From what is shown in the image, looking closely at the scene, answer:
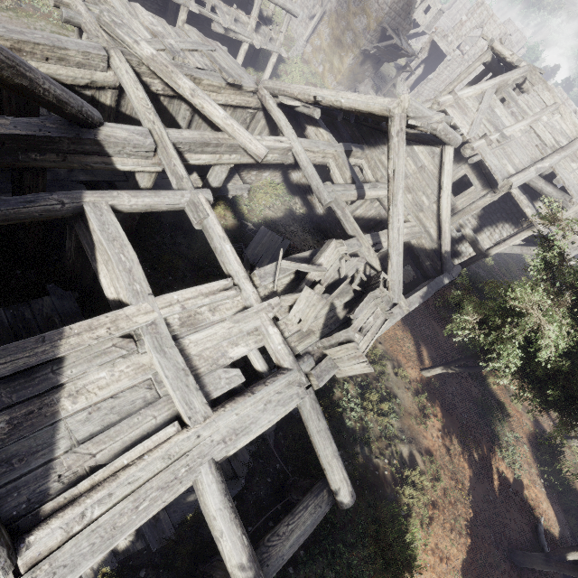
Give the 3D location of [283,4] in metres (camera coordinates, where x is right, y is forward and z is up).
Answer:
(-0.36, 17.70, 17.45)

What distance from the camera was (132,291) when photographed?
488cm

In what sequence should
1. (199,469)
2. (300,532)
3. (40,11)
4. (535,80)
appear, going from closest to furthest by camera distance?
(199,469) → (300,532) → (40,11) → (535,80)

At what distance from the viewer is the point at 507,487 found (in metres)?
10.8

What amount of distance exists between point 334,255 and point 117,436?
5799mm

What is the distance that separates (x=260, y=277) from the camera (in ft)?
21.0

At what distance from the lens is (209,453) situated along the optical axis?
4.45 meters

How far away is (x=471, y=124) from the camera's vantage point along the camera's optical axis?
505 inches

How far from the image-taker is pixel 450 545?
8.10m

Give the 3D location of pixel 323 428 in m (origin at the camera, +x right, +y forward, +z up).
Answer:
(0.69, 5.77, -2.78)

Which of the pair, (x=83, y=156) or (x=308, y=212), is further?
(x=308, y=212)

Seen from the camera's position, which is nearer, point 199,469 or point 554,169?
point 199,469

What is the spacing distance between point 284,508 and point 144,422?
5.00 m

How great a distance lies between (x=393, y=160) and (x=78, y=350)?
26.6ft

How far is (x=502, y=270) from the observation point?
1003 inches

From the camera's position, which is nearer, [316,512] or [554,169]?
[316,512]

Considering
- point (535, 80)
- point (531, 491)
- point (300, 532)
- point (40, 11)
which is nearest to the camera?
point (300, 532)

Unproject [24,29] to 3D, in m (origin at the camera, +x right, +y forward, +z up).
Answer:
(-5.43, 5.94, 5.34)

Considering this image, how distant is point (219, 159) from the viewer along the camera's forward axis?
815cm

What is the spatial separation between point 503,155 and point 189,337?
1529cm

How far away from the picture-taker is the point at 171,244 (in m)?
10.7

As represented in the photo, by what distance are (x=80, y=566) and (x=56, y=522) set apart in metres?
0.57

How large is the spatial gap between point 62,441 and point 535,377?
11.3 meters
